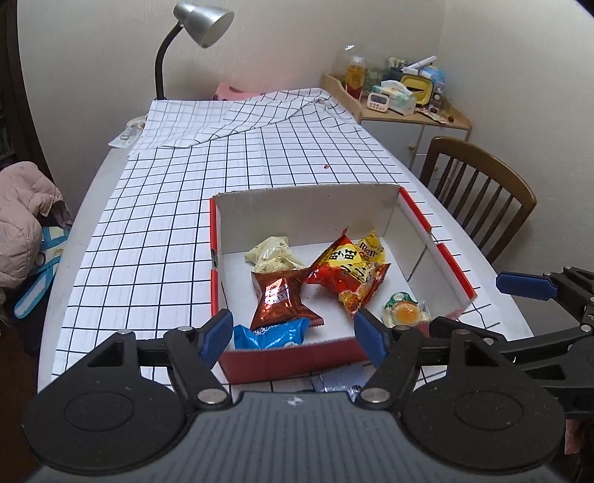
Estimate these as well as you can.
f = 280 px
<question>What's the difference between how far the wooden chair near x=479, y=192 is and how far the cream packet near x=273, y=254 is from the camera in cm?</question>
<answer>50.0cm</answer>
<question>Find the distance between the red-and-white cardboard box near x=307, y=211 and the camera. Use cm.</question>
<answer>39.7cm</answer>
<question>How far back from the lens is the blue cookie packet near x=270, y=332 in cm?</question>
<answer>28.7cm</answer>
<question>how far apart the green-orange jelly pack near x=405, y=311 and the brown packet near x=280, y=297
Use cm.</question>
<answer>16.0cm</answer>
